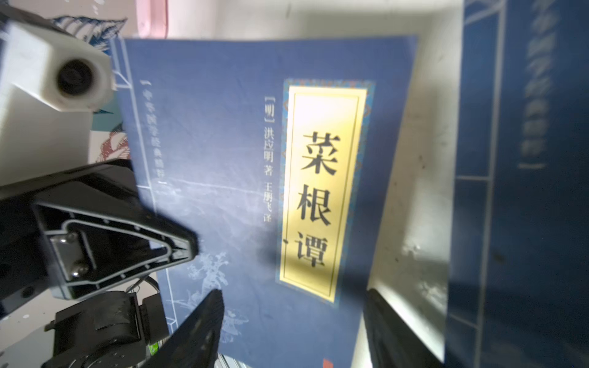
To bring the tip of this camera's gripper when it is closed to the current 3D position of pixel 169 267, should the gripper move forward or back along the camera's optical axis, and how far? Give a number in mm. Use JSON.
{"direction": "forward", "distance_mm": 32}

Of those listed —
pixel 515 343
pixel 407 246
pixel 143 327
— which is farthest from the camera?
pixel 143 327

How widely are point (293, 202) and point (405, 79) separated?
61 mm

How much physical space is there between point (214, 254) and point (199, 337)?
0.055m

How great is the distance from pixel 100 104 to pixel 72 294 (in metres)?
0.108

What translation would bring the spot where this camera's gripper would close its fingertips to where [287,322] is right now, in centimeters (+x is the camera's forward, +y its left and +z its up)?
(2.2, 0.2, -2.4)

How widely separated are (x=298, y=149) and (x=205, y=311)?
0.069m

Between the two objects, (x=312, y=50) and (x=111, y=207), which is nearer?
(x=312, y=50)

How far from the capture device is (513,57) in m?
0.062

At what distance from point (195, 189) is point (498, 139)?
0.418 feet

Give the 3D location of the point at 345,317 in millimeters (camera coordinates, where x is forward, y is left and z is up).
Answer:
(101, -25, -63)

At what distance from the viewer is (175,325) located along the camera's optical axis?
154 millimetres

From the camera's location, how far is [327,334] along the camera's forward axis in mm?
109

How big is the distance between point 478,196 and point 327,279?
6.7 centimetres

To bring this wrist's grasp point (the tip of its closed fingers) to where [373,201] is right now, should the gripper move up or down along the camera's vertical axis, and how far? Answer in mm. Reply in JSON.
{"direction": "up", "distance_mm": 43}

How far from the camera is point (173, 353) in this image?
6.1cm

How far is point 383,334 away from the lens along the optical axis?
7.4 centimetres

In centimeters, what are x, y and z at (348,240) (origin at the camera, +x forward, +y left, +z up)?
(9.0, -2.4, -2.5)

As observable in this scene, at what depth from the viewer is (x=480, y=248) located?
7.1 cm

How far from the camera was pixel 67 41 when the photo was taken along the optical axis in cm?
10.3

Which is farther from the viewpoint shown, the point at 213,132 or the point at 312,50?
the point at 213,132

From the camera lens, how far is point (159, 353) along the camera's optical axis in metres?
0.061

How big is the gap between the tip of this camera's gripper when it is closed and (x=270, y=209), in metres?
0.039

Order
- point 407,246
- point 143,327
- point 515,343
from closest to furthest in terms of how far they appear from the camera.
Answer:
point 515,343 → point 407,246 → point 143,327

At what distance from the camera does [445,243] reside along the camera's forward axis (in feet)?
0.278

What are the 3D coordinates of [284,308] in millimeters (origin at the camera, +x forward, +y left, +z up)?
(115, 5, -66)

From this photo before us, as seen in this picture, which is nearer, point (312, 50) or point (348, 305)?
point (312, 50)
